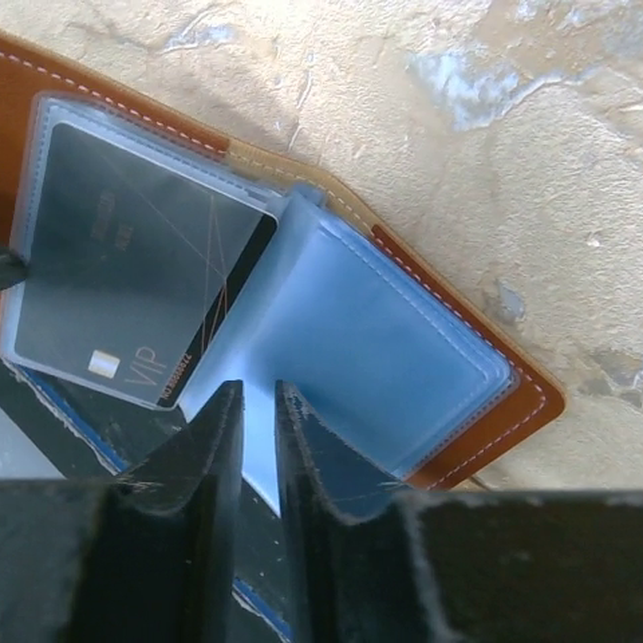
Query: In which direction and by how much should the end effector translate sideways to align with the card holder seen at x=511, y=398 (millimeters)?
Result: right by 56
Query: Project the fingertip-to-dark grey credit card vector onto the approach axis: how long is it (millimeters)?
Result: 18
Query: Does the end effector have to travel left to line up with the dark grey credit card?
Result: Yes.
